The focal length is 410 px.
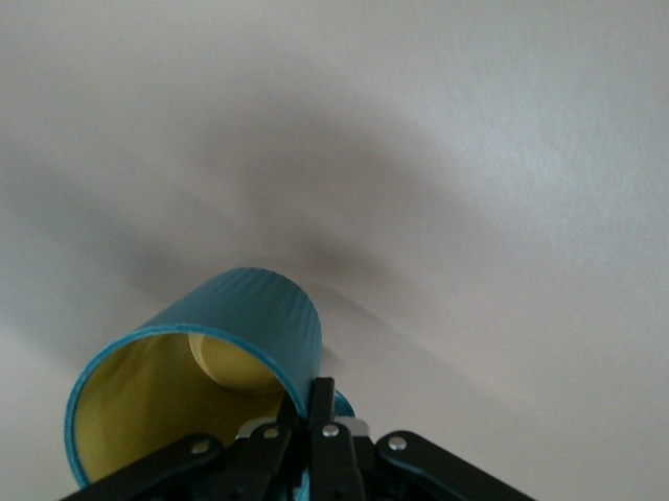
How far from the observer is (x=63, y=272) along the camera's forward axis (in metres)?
0.267

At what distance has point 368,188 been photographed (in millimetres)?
220

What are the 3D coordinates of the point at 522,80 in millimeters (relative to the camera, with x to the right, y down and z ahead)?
(89, -83, 194)

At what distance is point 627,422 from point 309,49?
0.892 ft

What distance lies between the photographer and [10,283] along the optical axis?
0.277 metres

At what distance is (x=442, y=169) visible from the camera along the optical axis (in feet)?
0.692

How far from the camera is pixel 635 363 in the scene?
8.68 inches

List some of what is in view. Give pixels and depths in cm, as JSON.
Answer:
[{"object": "cup", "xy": [252, 314], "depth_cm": 14.7}]

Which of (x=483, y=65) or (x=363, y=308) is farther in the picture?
(x=363, y=308)

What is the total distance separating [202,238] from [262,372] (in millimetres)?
88

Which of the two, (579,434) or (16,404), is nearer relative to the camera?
(579,434)

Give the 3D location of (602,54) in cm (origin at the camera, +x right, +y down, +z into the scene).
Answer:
(12.3, -9.2, 18.6)

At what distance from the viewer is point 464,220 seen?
0.216m

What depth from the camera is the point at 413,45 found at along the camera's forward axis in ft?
0.650

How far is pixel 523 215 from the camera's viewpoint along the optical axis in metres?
0.210

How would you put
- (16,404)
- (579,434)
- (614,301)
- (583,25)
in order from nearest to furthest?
(583,25), (614,301), (579,434), (16,404)

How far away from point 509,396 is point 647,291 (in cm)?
9.3

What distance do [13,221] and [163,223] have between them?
0.109m
